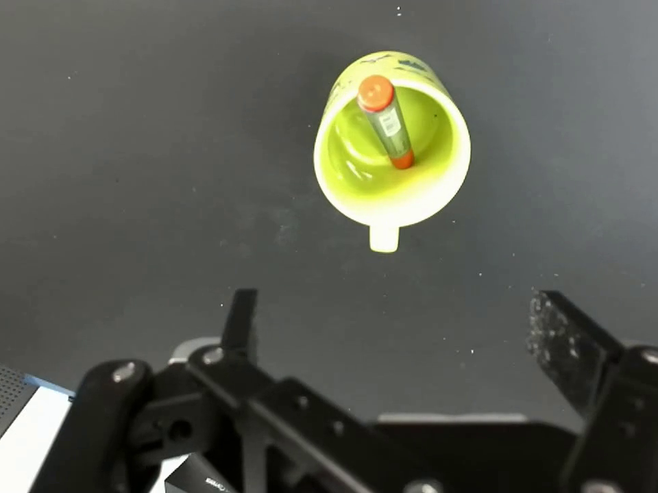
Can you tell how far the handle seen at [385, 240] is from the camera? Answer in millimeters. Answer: 334 mm
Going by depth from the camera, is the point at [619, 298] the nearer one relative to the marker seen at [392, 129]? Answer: No
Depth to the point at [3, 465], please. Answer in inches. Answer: 31.5 in
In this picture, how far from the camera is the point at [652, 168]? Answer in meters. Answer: 0.385 m
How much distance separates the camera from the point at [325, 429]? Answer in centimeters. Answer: 8.5 cm
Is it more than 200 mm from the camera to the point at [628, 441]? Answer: No
